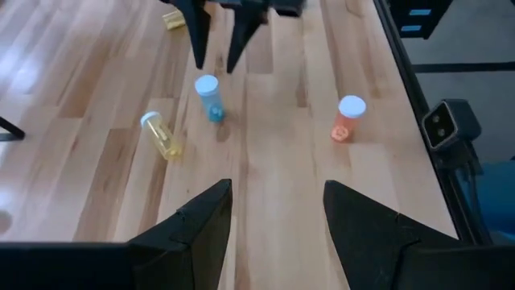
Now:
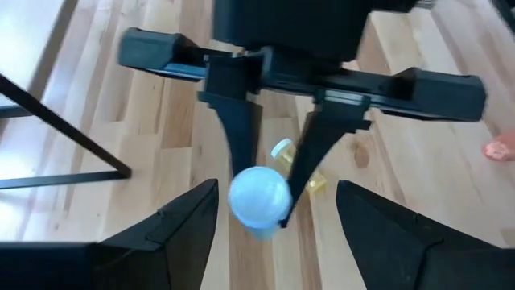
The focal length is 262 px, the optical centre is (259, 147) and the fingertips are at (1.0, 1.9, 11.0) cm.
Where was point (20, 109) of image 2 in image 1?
out of view
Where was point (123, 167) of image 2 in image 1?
[18, 131]
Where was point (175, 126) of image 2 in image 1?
[76, 100]
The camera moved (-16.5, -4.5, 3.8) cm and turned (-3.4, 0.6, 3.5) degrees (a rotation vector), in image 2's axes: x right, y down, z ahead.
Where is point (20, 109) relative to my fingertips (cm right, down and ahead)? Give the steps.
In image 1: out of view, so can't triangulate
Estimated depth ~ 17.2 cm
Right of the camera ~ -15.9 cm
Down from the camera ~ -2.5 cm
Offset = (right, down, depth) - fingertips = (-15.9, -2.5, 17.2) - (1.0, 1.9, 11.0) = (-16.9, -4.4, 6.2) cm
Would the fingertips close on that exact spot? no
